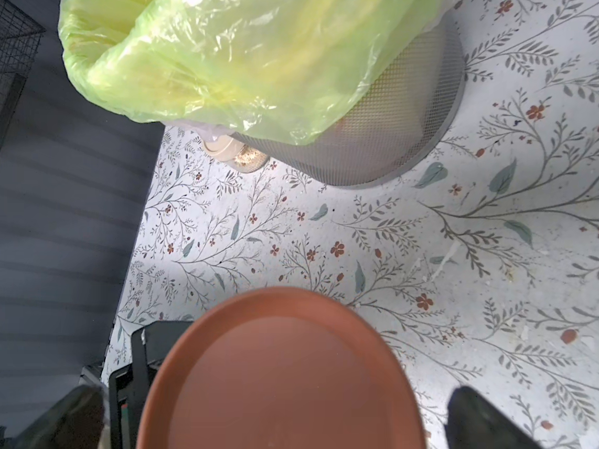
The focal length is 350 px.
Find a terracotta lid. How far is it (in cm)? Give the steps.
Location: (280, 428)
Opposite edges: (145, 406), (416, 406)
Span in the image = 416 - 145 = 271 px
True span ~ 7.9 cm
Distance from the camera = focal length * true span / span in the image = 350 * 7.9 / 271 = 10.2 cm
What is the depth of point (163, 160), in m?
0.719
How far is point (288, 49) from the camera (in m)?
0.174
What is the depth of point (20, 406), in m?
0.621
